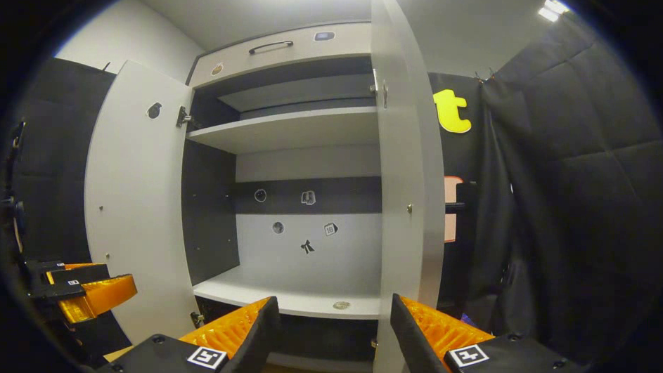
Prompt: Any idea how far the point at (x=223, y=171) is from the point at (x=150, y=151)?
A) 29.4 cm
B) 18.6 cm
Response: A

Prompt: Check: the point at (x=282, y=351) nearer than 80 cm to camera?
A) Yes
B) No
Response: A

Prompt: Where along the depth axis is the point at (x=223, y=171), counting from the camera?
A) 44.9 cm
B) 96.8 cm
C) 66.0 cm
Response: C

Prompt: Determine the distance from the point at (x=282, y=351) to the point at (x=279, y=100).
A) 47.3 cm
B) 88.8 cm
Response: B

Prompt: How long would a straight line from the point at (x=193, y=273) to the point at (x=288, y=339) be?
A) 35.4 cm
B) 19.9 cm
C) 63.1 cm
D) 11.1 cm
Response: A

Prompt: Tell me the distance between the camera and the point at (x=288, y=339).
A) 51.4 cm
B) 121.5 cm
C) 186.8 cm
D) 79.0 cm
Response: A

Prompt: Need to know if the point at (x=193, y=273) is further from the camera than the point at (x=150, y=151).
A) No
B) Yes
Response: B

